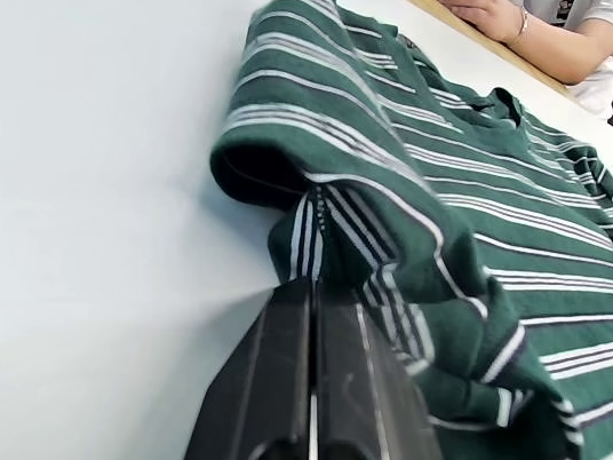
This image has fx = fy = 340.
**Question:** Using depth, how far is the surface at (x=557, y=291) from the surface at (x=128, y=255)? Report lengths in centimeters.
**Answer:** ~17.5 centimeters

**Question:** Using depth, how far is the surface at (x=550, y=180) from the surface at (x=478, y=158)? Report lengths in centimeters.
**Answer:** ~9.3 centimeters

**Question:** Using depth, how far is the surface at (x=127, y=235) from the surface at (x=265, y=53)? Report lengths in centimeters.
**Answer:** ~7.3 centimeters

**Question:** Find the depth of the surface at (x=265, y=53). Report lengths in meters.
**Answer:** ~0.117 meters

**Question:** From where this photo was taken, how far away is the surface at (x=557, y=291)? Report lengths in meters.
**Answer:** ~0.158 meters

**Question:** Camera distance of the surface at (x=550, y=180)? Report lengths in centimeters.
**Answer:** ~25.9 centimeters

